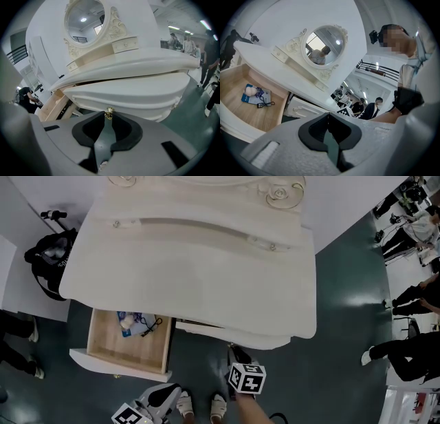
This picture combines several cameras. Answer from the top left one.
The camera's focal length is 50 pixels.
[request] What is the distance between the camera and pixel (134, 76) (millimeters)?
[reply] I'd say 96 mm.
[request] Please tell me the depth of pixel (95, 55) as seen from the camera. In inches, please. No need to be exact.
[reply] It's 16 in away.
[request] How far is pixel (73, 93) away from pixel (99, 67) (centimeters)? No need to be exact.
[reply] Estimated: 12 cm.
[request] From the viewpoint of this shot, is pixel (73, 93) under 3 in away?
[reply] Nope.
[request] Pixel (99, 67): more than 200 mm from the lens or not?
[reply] Nope.
